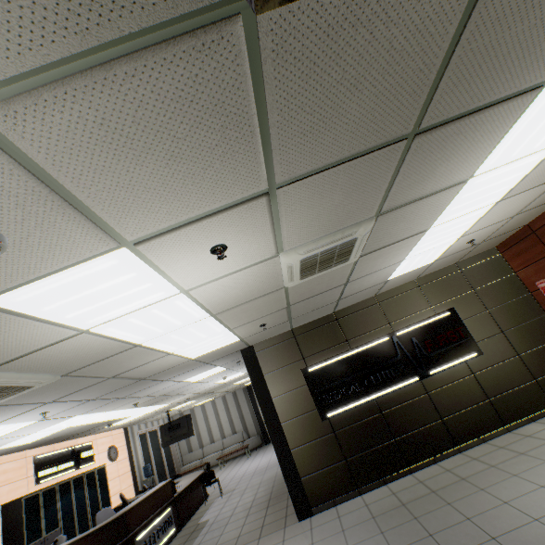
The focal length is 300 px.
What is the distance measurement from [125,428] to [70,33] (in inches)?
590

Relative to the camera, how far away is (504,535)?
309 cm

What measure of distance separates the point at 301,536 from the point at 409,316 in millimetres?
4510

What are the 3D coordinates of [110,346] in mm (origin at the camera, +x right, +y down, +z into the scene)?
(-1858, 848, 3346)

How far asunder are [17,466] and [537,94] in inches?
472

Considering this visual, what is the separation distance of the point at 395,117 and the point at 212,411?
18.4 m

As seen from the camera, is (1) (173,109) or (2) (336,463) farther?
(2) (336,463)

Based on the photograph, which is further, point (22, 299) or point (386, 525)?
point (386, 525)

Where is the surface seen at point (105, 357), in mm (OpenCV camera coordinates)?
(-2076, 1053, 3609)

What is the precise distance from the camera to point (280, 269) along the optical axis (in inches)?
126

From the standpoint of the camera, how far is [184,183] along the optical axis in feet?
5.28

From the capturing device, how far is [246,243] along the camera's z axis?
7.99ft

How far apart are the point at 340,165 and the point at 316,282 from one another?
2.30m

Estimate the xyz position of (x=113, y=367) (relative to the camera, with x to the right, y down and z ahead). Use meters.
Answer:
(-2.25, 1.35, 4.12)

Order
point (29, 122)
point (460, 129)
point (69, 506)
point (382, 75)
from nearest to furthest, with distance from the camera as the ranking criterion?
point (29, 122) → point (382, 75) → point (460, 129) → point (69, 506)

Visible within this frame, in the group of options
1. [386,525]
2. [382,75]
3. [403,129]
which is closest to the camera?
[382,75]

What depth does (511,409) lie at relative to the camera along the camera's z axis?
5.69 meters

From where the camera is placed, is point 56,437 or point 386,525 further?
point 56,437

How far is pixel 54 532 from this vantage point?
725 cm

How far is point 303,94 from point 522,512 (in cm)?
483

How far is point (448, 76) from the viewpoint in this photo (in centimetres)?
166

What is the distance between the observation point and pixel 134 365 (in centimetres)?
444

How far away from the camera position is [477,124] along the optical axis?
2190 millimetres
